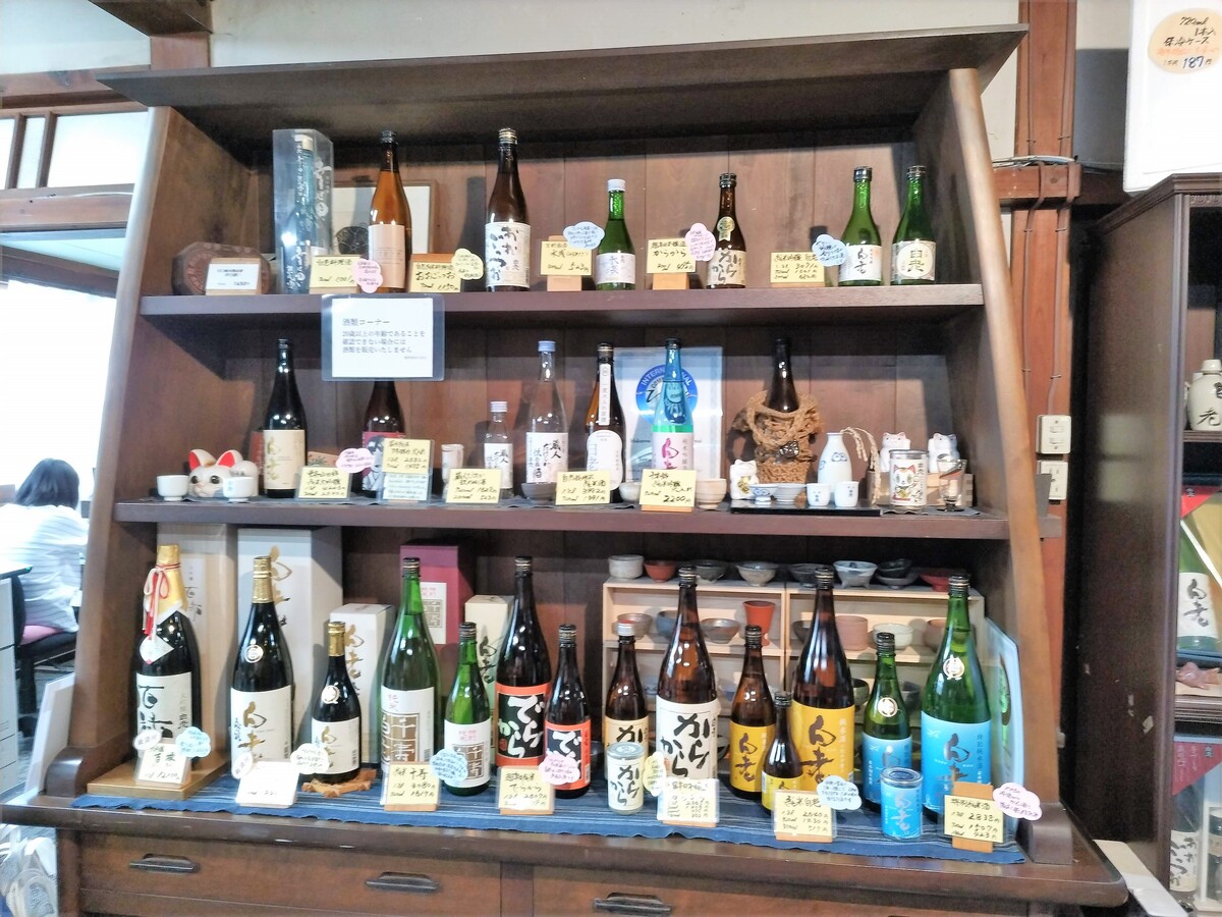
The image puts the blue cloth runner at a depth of 1.45 m.
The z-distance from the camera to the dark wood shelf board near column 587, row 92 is 1.55 m.
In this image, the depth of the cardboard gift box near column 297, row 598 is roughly 1.68 m.
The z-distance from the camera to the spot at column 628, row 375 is 1.75 m.
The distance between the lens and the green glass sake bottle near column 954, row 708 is 1.49 m.
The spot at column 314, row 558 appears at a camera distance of 1.69 m.
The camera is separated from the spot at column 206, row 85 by 1.57 m.
